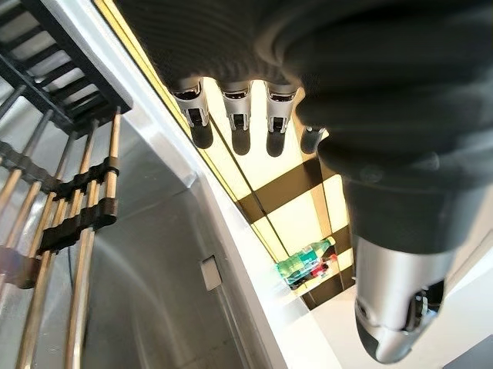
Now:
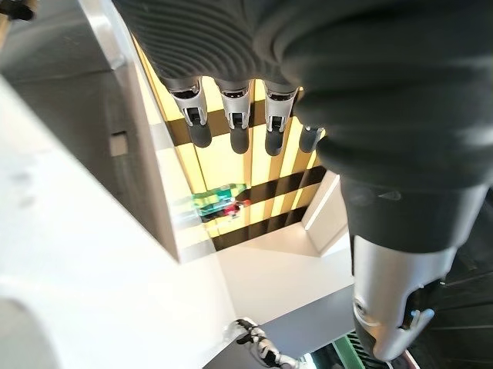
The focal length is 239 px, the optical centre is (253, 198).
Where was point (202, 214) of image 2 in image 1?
[290, 283]
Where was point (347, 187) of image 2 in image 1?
on the gripper
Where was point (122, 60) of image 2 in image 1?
[194, 177]
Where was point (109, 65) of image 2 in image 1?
[185, 185]
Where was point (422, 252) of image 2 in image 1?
on the gripper
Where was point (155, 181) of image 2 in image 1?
[258, 318]
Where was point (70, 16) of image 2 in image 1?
[147, 160]
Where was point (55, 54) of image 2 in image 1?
[140, 194]
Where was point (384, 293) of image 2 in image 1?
on the gripper
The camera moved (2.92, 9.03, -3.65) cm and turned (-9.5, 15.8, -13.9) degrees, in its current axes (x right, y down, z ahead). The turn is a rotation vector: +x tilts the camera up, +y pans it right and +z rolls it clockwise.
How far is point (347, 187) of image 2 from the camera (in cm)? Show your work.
Same point in image 1: it moves with the camera, so can't triangulate
Depth ≈ 5.8 cm
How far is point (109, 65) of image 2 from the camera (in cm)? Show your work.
Same point in image 1: (185, 185)
Lens distortion: small
With the camera's turn undone = (185, 185) rotated by (9.5, -15.8, 13.9) degrees = (114, 113)
Parallax in y = 113 - 65 = 48 px
Pixels from centre = 113 - 198 = -85 px
Depth = (focal length × move down - pixels from centre × move ahead) / parallax = (239 × 9.03 - (-85) × (-3.65)) / 48 = (2158.17 - 310.25) / 48 = 1847.92 / 48 = 38.5 cm
